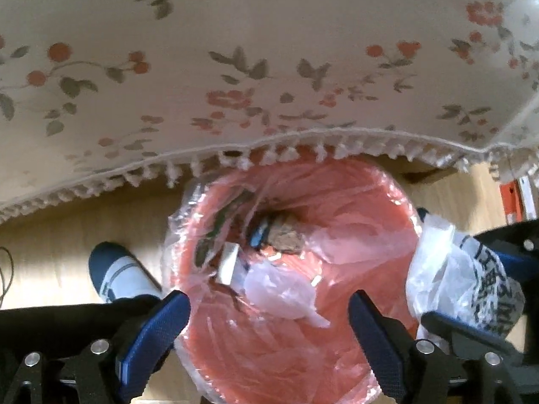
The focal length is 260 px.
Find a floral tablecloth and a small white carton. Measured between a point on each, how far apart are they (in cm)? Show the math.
Floral tablecloth: pixel (222, 59), depth ~ 10.9 cm
Small white carton: pixel (227, 265), depth ~ 39.3 cm
Gap across the image ~ 14.3 cm
Depth gap = 39.3 - 10.9 = 28.4 cm
Straight-line distance = sqrt(gap across the image**2 + depth gap**2) = sqrt(14.3**2 + 28.4**2) = 31.8 cm
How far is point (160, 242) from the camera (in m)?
0.515
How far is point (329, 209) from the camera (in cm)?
39.2
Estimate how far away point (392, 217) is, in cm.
29.1
